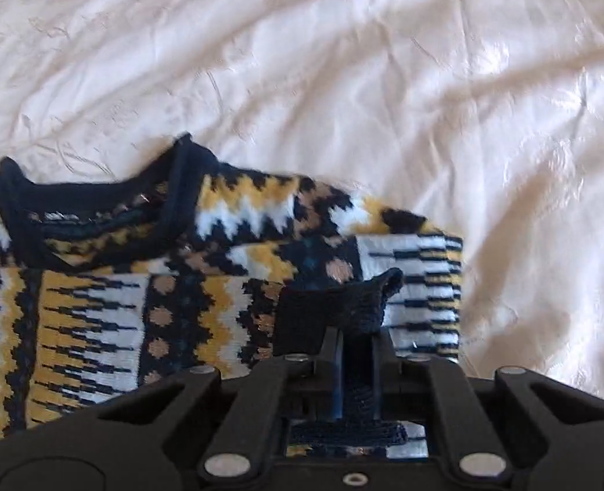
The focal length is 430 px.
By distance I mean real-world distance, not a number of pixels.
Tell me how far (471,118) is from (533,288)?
0.106m

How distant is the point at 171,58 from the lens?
12.98 inches

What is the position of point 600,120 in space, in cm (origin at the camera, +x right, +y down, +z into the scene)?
(18.3, -7.9, 21.3)

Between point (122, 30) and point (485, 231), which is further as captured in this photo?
point (122, 30)

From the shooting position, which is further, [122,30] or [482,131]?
[122,30]

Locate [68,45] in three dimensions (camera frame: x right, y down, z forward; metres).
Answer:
(-0.266, -0.215, 0.392)

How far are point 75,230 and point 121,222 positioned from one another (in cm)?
4.5

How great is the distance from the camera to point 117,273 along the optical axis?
9.34 inches

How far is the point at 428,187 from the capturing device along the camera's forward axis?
226 mm

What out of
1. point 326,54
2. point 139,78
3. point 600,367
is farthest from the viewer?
point 139,78

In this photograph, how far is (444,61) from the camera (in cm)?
25.2

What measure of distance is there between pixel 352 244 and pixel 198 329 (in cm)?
8.9

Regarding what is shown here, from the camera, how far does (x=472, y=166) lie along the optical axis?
22.3 cm

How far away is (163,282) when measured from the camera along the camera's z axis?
0.732 feet

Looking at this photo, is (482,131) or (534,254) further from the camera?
(482,131)

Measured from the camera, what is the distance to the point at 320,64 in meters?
0.283

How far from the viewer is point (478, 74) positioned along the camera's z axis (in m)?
0.245

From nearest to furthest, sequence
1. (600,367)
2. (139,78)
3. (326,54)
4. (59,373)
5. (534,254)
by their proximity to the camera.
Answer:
(600,367), (534,254), (59,373), (326,54), (139,78)

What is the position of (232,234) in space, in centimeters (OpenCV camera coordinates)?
(-3.9, -0.6, 23.9)

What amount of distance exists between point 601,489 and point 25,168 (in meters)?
0.373

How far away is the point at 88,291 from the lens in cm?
23.1

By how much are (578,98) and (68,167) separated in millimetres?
355

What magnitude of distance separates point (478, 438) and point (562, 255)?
0.554 feet
